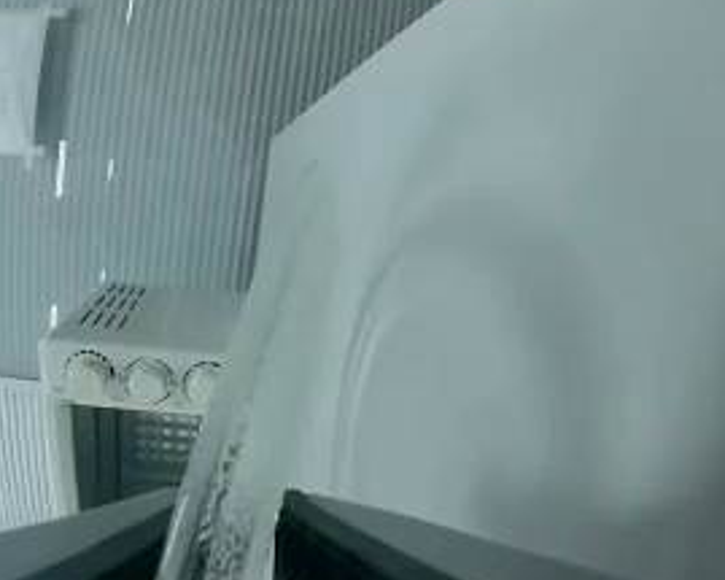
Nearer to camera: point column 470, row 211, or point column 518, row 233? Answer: point column 518, row 233
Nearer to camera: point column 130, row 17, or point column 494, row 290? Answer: point column 494, row 290
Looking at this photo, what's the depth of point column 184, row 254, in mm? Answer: 784
